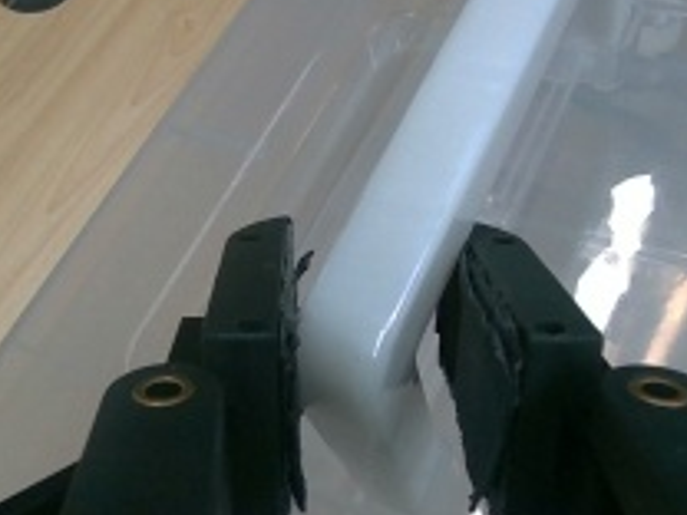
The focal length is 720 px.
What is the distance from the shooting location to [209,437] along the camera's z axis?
0.226ft

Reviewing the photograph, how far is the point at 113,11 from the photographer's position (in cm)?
42.0

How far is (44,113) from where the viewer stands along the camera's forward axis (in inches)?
15.29

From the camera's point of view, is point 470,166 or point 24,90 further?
point 24,90

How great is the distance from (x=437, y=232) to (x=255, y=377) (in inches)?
1.54

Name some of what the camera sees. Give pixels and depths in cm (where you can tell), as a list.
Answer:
- clear plastic box (675, 226)
- white handle (464, 143): 11.9 cm

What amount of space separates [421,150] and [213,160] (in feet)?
0.912

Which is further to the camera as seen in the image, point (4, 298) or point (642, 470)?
point (4, 298)

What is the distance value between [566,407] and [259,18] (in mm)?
383

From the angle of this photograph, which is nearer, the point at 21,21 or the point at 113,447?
the point at 113,447

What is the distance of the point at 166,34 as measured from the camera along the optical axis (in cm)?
41.6

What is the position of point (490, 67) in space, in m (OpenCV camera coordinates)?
(0.026, -0.034, 0.130)

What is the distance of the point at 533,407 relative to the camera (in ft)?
0.272

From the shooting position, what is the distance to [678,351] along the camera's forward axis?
34.1 cm

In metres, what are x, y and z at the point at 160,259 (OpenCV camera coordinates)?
(-0.092, 0.001, 0.357)

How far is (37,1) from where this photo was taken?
1.400 feet

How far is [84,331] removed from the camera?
339 mm
